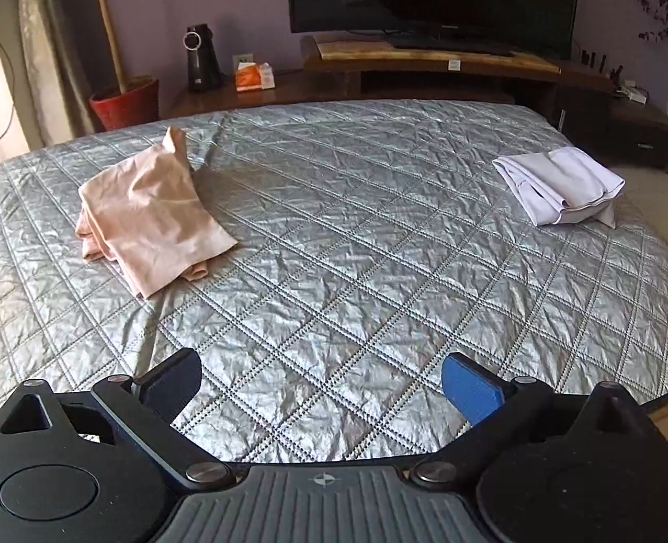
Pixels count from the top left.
Input: how far is the point at (197,172) from the point at (46,526) in real life
Output: Around 21.3 inches.
Input: Tell me the distance between the camera and the point at (650,217).
Output: Around 43.1 inches.
Input: The point at (377,78) vs the point at (357,128): is the first one nearer the camera? Yes or no?
Output: No.
